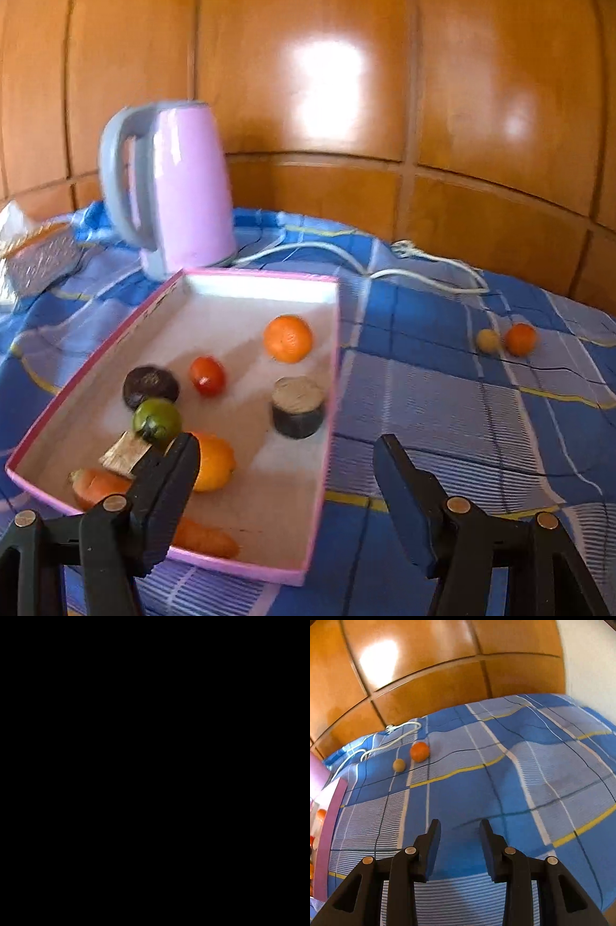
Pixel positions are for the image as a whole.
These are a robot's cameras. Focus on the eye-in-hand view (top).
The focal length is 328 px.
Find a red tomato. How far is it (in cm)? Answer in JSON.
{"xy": [207, 376], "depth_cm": 22.9}
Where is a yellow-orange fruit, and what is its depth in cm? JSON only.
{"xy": [213, 462], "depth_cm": 16.5}
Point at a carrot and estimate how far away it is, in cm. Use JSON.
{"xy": [203, 537], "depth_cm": 13.2}
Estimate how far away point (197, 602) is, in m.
0.119
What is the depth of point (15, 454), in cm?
14.7
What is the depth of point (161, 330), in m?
0.314
